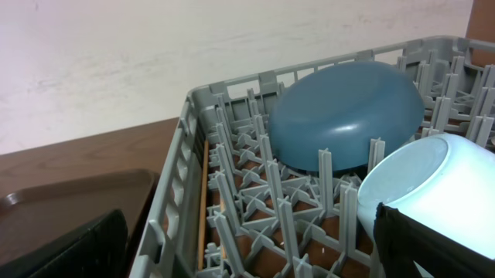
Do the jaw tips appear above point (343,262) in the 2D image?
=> Yes.
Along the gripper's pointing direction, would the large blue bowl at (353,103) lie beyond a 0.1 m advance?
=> yes
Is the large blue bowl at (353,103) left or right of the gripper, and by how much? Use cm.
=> Roughly 11.8 cm right for the large blue bowl at (353,103).
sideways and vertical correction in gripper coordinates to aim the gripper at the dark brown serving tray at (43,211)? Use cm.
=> Aligning the claw with the dark brown serving tray at (43,211) in the tool frame takes 32.3 cm left and 19.9 cm down.
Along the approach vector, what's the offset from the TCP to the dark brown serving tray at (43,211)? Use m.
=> 0.237 m more.
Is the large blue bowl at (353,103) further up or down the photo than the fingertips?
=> In the photo, the large blue bowl at (353,103) appears further up.
